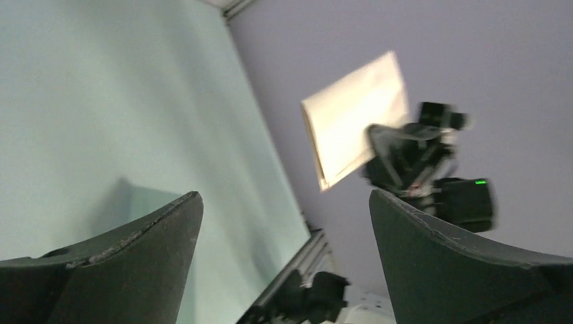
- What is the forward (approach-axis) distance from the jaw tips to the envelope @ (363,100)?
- About 146 millimeters
